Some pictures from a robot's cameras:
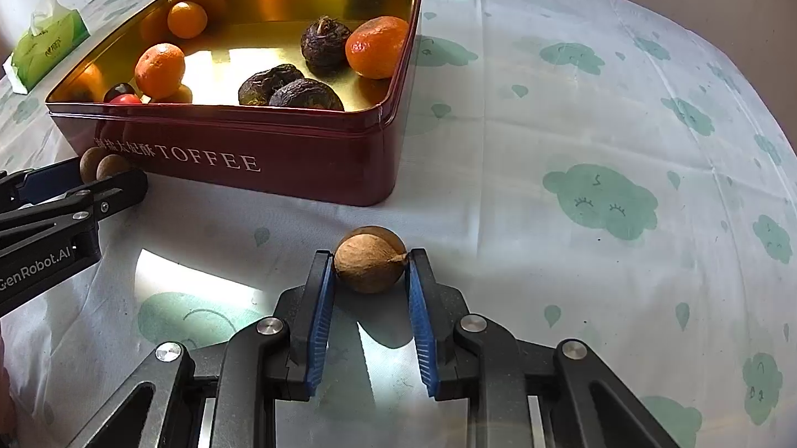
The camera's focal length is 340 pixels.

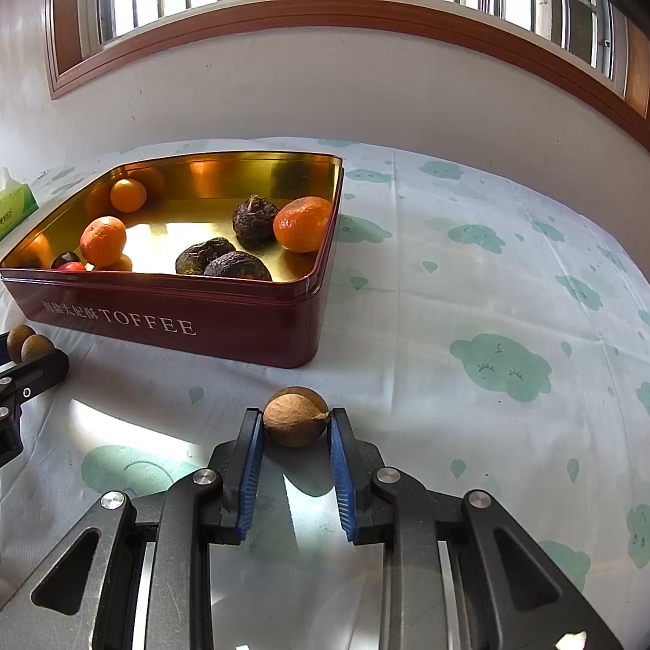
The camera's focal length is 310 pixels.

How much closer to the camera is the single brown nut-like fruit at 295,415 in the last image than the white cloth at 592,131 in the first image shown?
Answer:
6.4cm.
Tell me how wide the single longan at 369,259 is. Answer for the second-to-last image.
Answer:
About 2.4cm.
